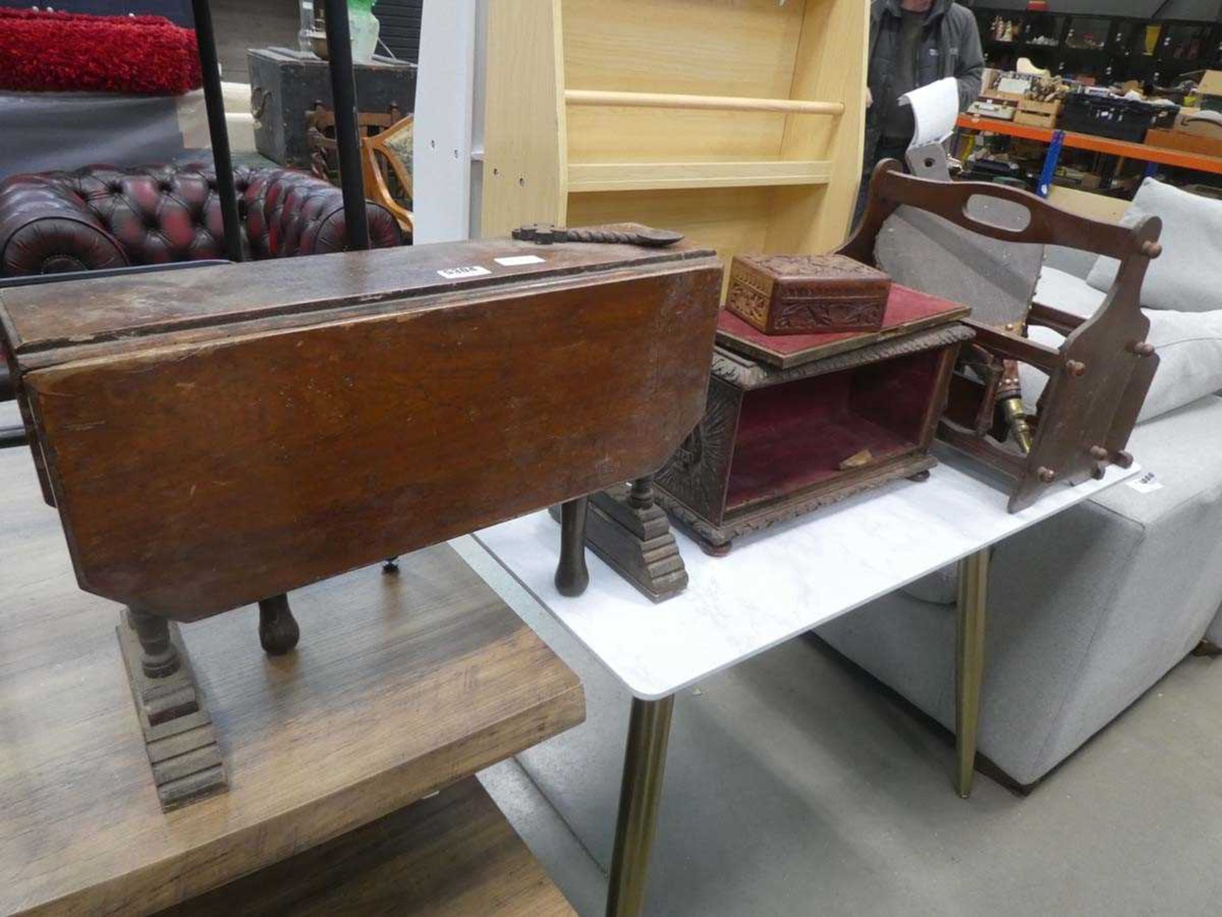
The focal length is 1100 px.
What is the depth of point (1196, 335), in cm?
214.2
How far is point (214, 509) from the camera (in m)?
1.04
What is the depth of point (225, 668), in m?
1.25
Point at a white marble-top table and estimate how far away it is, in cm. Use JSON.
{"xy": [774, 572], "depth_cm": 151.0}
